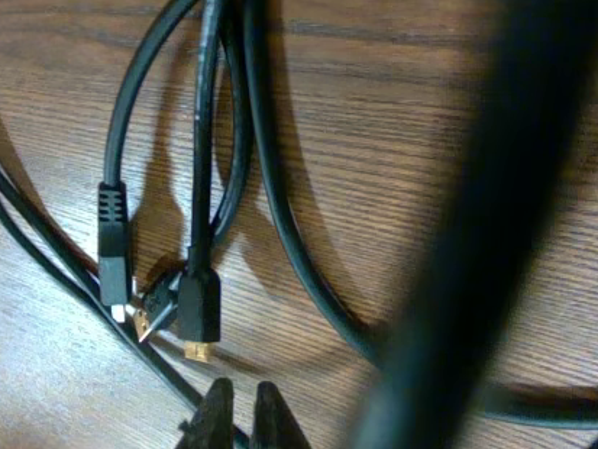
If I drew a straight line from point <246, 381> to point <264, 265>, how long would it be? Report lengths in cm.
Around 4.9 centimetres.
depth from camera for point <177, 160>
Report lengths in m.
Around 0.152 metres.
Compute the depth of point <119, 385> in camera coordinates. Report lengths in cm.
Around 20.6 centimetres.
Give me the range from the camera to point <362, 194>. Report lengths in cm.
Around 12.9 centimetres.
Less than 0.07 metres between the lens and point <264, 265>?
No.
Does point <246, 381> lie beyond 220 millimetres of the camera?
No.
